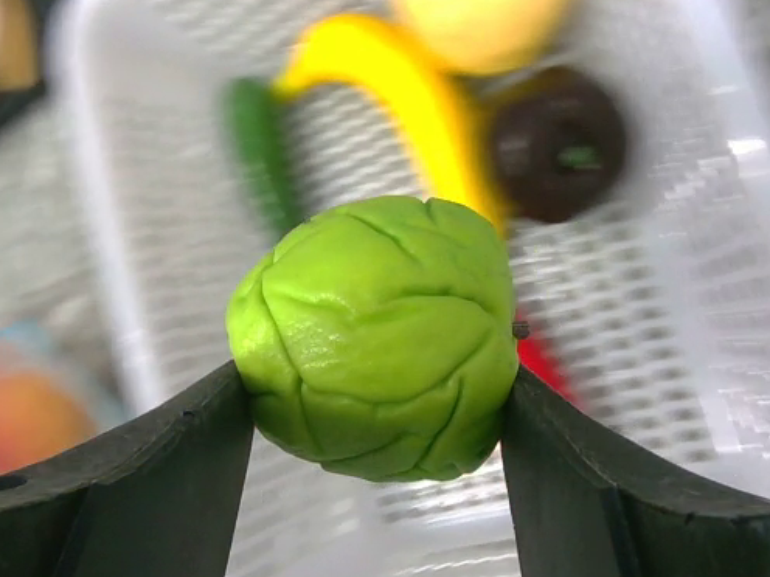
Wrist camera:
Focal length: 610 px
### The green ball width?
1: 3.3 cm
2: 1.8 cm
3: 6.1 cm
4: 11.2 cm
3

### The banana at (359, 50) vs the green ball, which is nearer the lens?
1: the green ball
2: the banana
1

